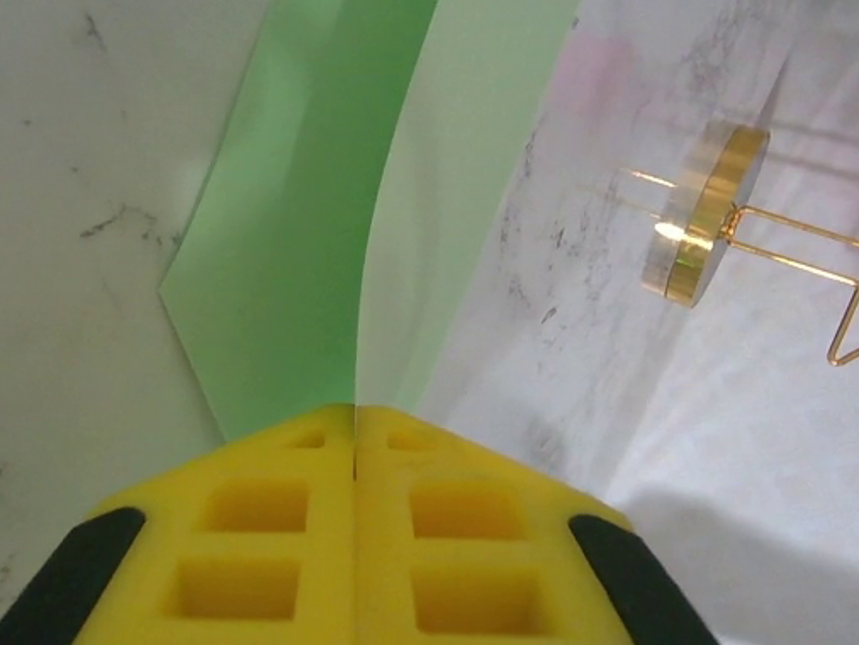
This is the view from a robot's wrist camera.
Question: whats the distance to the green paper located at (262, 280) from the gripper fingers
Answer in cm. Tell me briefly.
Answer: roughly 2.7 centimeters

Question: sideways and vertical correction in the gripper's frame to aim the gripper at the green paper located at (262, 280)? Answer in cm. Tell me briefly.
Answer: It's 1.4 centimeters to the left and 2.0 centimeters up.

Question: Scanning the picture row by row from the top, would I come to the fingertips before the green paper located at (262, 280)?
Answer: No.

